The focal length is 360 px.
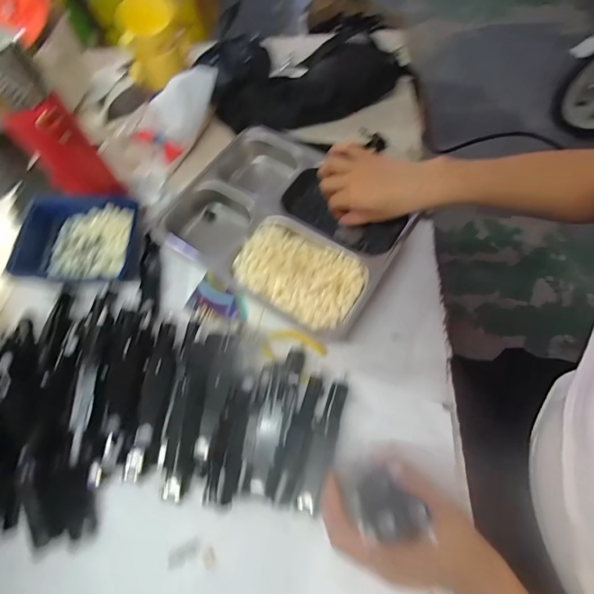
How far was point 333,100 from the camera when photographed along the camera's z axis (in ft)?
1.854

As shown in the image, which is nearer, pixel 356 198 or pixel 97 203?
pixel 356 198

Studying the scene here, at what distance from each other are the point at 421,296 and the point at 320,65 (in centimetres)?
38.6

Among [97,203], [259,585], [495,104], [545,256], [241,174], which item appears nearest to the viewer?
[259,585]

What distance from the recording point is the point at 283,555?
0.356 m

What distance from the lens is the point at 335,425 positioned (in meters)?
0.388

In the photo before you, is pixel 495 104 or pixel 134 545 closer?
pixel 134 545

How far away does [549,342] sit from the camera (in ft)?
3.510

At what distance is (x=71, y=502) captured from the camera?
14.40 inches

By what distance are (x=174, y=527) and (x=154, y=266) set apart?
27.1cm

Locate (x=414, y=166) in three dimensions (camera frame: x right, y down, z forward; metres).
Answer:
(0.124, -0.141, 0.380)

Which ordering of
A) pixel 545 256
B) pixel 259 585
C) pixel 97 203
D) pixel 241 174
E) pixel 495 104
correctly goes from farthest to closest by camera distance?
pixel 495 104 → pixel 545 256 → pixel 241 174 → pixel 97 203 → pixel 259 585

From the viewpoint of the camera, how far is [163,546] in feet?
1.187

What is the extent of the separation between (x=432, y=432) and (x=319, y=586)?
168 millimetres

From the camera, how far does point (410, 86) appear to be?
0.557m

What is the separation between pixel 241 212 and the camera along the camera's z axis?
0.476 metres

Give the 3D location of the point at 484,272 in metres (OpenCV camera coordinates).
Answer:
(0.598, -0.088, 1.199)

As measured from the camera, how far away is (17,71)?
0.316 metres

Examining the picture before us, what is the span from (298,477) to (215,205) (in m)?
0.344

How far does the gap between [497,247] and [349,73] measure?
832 millimetres

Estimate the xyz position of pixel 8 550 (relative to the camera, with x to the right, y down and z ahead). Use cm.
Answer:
(-27.4, 23.6, 36.2)

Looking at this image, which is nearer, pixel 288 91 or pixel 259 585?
pixel 259 585

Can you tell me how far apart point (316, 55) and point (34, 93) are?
38.8 centimetres
